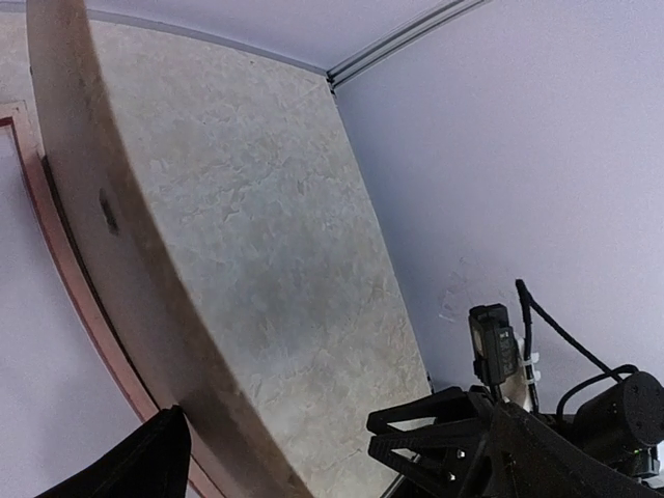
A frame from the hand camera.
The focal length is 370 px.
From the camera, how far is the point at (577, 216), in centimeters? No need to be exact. 52 cm.
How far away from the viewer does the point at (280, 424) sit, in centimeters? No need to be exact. 37 cm.
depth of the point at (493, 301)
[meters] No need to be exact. 0.63 m.
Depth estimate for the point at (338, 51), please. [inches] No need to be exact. 25 in.
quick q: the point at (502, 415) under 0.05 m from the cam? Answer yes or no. No.
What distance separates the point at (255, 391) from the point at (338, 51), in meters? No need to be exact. 0.61 m.
